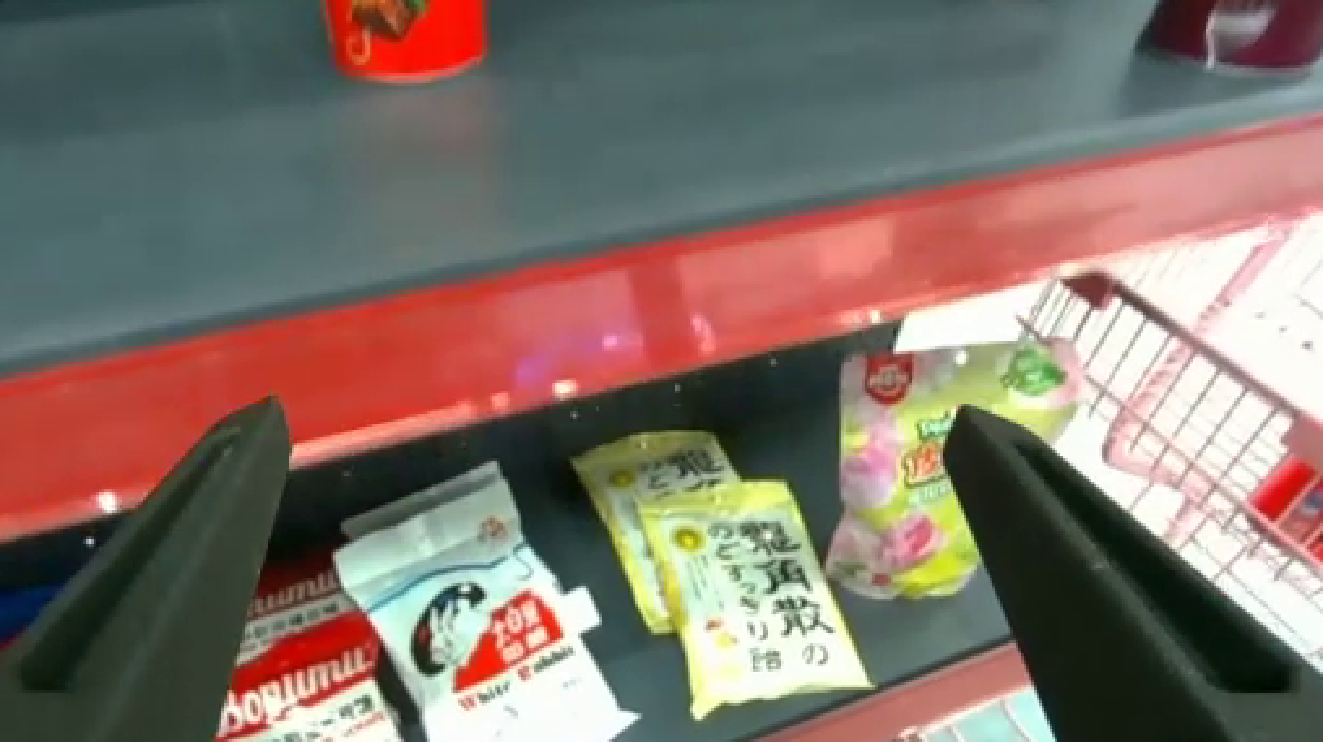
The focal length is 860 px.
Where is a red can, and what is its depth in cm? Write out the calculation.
Position in the image: (407, 29)
Opposite edges: (329, 35), (485, 35)
Apparent size = 485 − 329 = 156 px
True size ≈ 6.4 cm
Depth = focal length × true size / apparent size = 860 × 6.4 / 156 = 35.3 cm
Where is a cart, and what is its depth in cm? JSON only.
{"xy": [1181, 428], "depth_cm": 61.0}
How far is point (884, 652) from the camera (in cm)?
63.9
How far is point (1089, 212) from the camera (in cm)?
31.0
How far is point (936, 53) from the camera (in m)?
0.371
